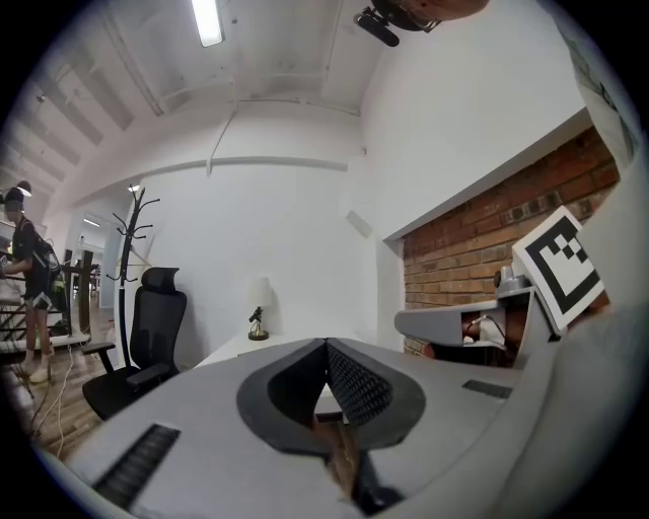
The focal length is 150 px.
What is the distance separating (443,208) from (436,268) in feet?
1.099

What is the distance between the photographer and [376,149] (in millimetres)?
1147

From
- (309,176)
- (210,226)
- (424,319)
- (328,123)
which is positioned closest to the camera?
(424,319)

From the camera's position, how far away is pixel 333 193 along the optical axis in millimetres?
1297

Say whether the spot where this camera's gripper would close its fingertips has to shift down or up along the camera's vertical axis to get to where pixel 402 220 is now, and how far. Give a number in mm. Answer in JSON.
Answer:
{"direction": "up", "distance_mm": 285}

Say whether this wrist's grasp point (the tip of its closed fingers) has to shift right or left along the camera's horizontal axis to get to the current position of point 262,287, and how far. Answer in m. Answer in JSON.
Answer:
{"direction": "left", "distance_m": 0.404}

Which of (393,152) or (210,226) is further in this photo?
(210,226)

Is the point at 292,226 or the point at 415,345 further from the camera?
the point at 292,226

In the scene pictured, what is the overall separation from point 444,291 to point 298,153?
5.173 ft

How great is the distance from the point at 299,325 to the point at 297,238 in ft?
2.119

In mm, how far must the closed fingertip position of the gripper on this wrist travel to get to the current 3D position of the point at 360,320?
1102

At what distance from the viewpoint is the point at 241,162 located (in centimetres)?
122.3

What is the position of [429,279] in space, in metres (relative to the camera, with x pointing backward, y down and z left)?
(-0.795, 0.120, -0.609)

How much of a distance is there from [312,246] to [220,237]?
74.0 cm

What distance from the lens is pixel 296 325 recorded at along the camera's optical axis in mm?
1020

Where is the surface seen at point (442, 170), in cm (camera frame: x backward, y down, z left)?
(-53.0, -39.6, -52.4)

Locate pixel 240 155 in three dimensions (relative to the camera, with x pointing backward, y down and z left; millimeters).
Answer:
(-1174, -978, 800)

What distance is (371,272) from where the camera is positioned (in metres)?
1.099

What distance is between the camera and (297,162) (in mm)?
1291

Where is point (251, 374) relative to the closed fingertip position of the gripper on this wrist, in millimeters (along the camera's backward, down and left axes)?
(58, -4, 39)

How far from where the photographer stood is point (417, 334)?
0.121 m

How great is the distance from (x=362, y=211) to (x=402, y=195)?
0.333 m

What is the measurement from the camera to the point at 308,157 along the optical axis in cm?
127.3

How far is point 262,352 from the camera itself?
76 mm

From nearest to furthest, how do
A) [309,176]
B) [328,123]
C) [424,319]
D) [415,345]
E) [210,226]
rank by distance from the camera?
1. [424,319]
2. [415,345]
3. [210,226]
4. [309,176]
5. [328,123]

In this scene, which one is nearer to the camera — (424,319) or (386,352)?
(386,352)

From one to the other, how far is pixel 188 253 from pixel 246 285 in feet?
1.937
